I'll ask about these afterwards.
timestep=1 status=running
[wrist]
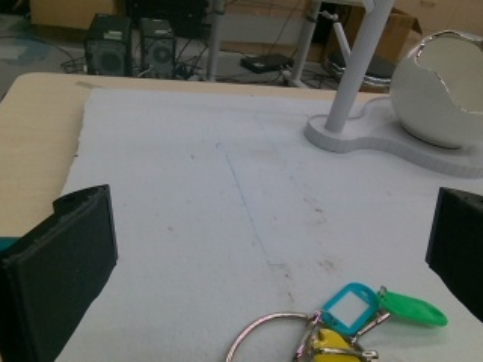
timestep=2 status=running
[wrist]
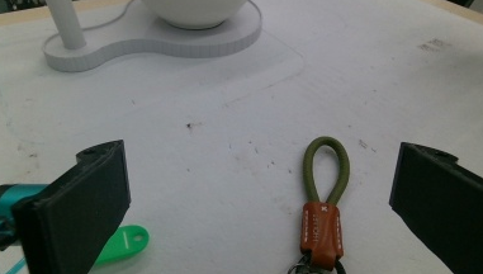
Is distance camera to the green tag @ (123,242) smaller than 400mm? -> yes
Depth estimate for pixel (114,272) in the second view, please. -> about 147mm
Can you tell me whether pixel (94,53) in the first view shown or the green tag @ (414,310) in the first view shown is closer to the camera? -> the green tag @ (414,310) in the first view shown
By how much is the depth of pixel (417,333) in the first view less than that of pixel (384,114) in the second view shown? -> 66mm
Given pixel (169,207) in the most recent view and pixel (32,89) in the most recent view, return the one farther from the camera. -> pixel (32,89) in the most recent view
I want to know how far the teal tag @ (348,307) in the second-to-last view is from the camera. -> about 199mm
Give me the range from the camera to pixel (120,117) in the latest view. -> about 226mm
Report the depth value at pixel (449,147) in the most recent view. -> about 242mm
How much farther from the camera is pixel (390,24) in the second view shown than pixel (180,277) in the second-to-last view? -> 204mm
